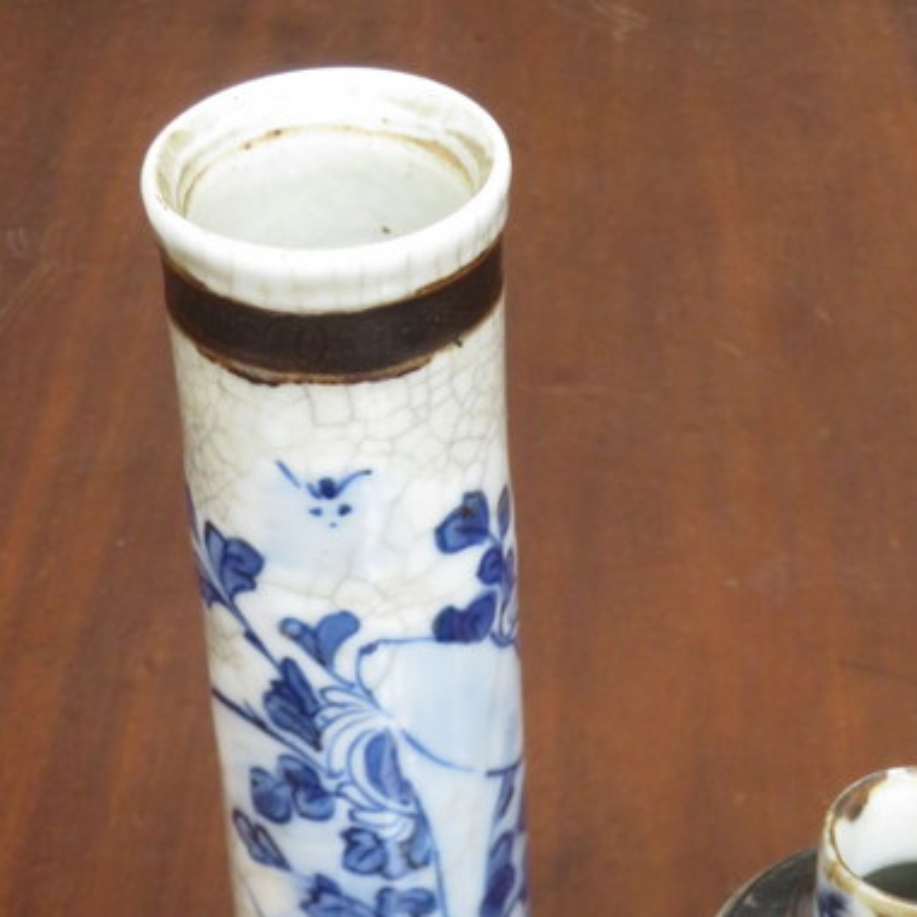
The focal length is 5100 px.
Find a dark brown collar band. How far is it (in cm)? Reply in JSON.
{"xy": [334, 329], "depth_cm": 79.9}
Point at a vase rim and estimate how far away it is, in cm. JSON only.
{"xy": [305, 167], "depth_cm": 84.6}
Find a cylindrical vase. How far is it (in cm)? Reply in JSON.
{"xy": [355, 618], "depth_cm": 82.7}
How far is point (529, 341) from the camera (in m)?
1.075
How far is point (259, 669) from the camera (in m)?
0.834
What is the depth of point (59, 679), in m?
0.985
